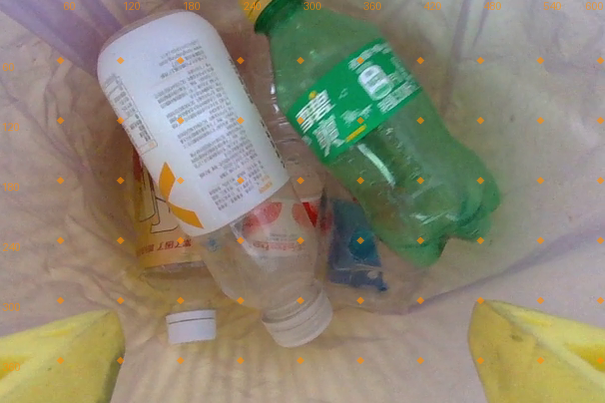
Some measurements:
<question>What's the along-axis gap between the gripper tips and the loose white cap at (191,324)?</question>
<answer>~10.5 cm</answer>
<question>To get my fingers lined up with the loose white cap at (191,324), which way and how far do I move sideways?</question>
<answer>left: 6.1 cm</answer>
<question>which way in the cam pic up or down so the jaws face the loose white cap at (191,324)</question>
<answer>down</answer>
